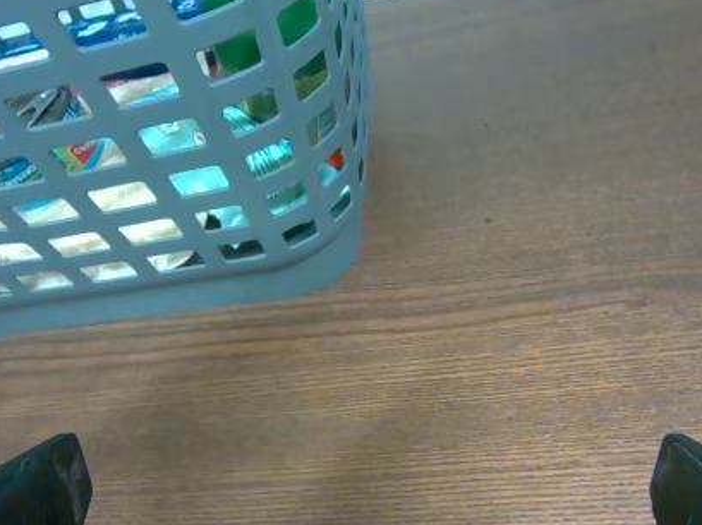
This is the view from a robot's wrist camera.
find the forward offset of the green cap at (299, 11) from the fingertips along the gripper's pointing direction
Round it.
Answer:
0.16 meters.
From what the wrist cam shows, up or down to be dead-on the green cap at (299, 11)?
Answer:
Up.
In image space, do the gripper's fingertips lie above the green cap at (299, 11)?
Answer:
No.
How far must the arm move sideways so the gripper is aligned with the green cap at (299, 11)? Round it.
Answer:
Left 0.03 meters.
